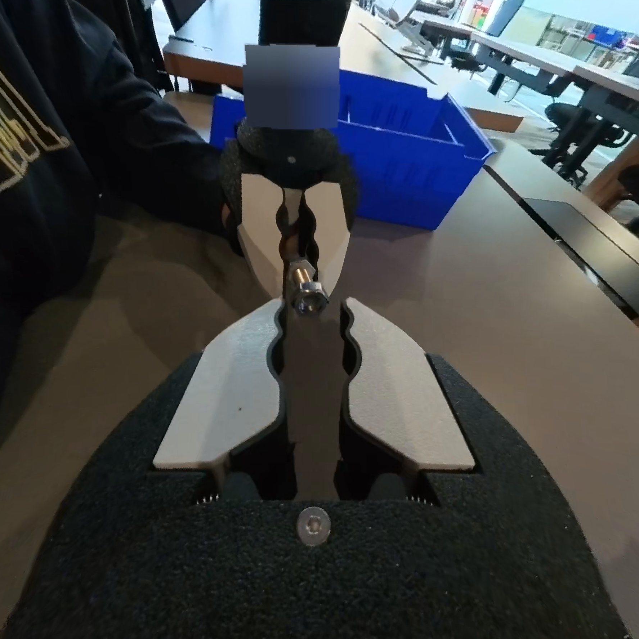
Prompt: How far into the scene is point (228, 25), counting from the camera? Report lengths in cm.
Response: 75 centimeters

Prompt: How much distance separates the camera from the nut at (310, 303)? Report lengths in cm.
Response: 14 centimeters

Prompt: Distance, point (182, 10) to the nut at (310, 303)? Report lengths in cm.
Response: 100 centimeters

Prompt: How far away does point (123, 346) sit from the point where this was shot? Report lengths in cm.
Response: 21 centimeters

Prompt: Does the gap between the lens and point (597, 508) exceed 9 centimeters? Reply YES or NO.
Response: YES

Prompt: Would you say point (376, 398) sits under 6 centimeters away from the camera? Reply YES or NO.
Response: NO

